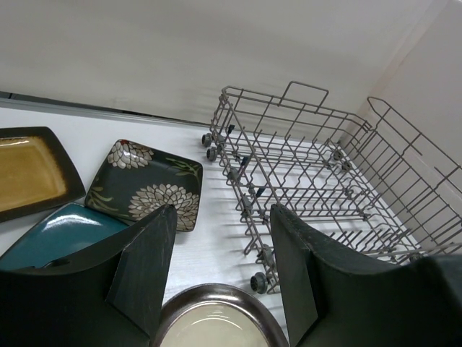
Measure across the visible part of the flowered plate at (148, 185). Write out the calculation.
True size ≈ 19.4 cm
Edges: (97, 172), (199, 204)
Apparent size = √((199 - 97)² + (204 - 172)²) = 107 px
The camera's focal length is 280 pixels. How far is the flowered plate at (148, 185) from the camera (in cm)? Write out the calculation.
Depth = focal length · true size / apparent size = 280 · 19.4 / 107 = 50.8 cm
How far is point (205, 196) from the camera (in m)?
0.602
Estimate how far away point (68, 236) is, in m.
0.406
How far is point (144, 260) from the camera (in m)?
0.097
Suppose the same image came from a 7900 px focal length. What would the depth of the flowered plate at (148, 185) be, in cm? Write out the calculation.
Depth = focal length · true size / apparent size = 7900 · 19.4 / 107 = 1432.3 cm
